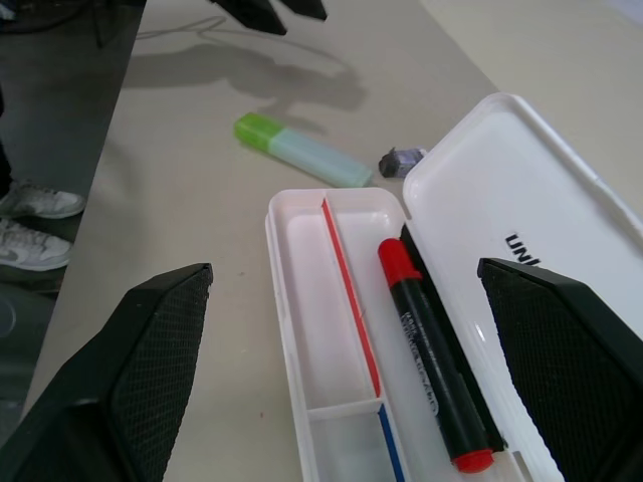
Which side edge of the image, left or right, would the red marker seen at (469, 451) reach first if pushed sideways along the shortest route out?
Right
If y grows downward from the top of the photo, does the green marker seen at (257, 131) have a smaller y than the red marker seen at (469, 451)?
Yes
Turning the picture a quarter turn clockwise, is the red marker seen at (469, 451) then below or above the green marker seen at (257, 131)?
Below
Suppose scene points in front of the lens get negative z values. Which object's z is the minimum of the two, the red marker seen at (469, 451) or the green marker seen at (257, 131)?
The green marker
